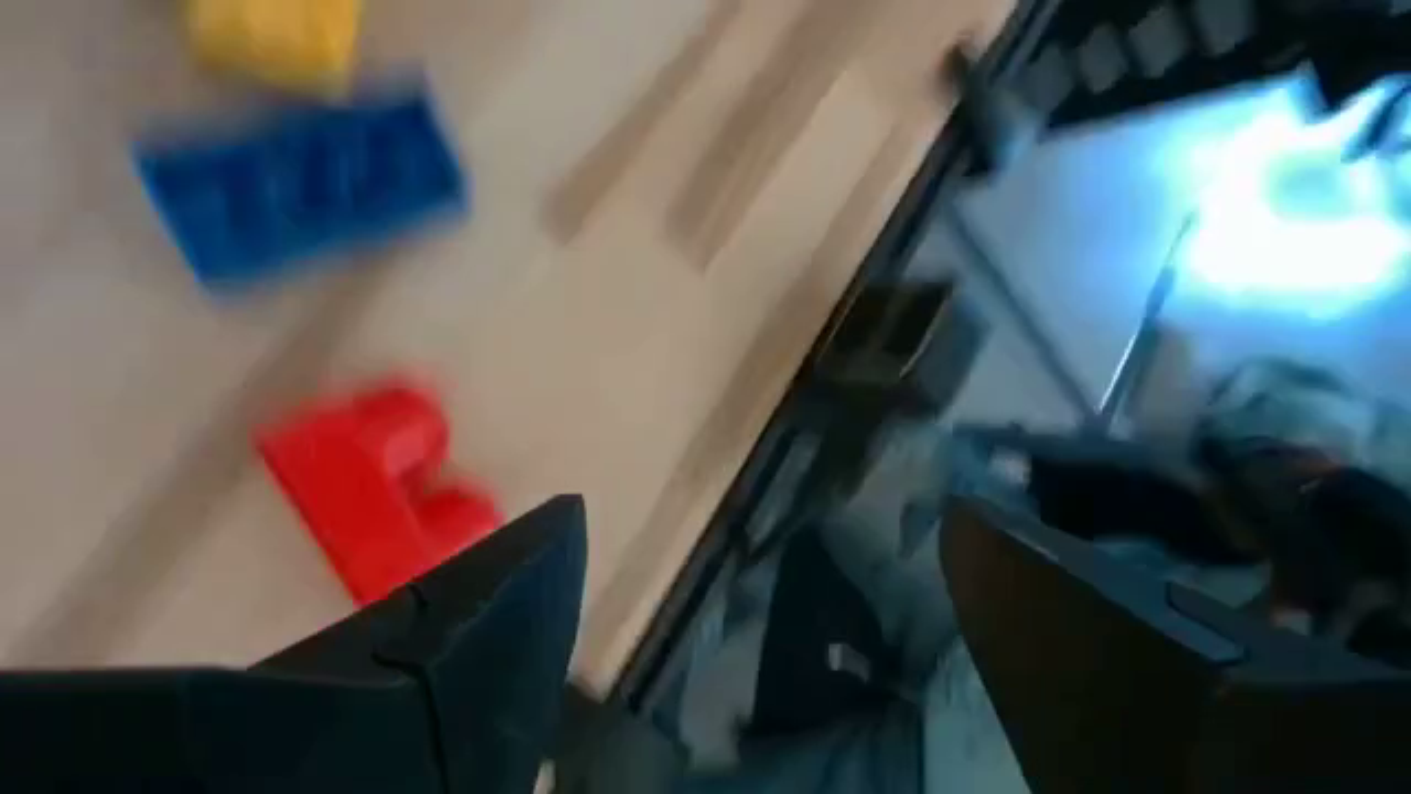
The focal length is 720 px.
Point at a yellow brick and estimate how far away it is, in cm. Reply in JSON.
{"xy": [281, 40], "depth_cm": 15.9}
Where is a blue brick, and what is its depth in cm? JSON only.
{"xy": [336, 177], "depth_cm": 16.8}
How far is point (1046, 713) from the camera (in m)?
0.08
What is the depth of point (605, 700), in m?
0.23
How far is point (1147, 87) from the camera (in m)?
0.55
